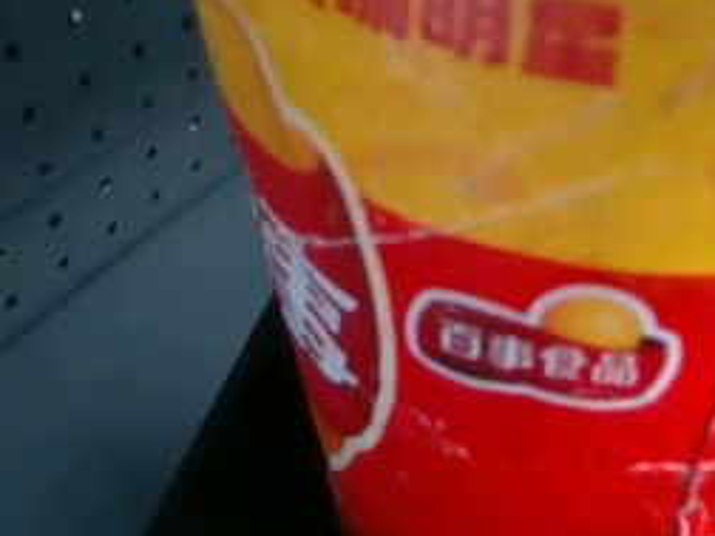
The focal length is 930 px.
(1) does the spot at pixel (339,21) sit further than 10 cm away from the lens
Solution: no
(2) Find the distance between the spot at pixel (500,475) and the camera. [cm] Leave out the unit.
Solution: 5.8
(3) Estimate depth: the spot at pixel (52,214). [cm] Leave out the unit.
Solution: 36.3
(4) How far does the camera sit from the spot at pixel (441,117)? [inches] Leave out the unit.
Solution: 1.7
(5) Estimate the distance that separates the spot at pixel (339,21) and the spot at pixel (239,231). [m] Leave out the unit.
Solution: 0.385
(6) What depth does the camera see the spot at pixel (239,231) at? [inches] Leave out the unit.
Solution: 16.7
